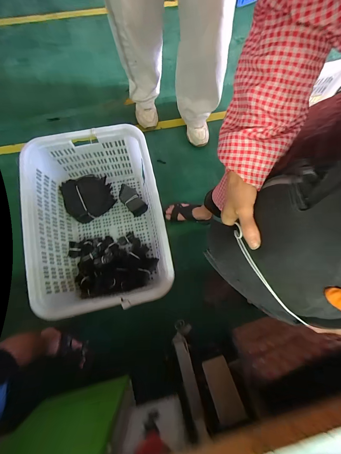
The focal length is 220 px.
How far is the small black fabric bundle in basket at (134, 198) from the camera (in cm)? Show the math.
Edges: (121, 185), (145, 212)
True size ~ 18.2 cm
Size in pixels = sqrt((145 - 121)**2 + (212 - 185)**2) = 36 px
Depth = focal length * true size / size in pixels = 220 * 18.2 / 36 = 111.2 cm
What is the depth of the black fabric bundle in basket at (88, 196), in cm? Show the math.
Edges: (64, 206), (111, 187)
True size ~ 25.0 cm
Size in pixels = sqrt((111 - 64)**2 + (206 - 187)**2) = 51 px
Depth = focal length * true size / size in pixels = 220 * 25.0 / 51 = 107.8 cm
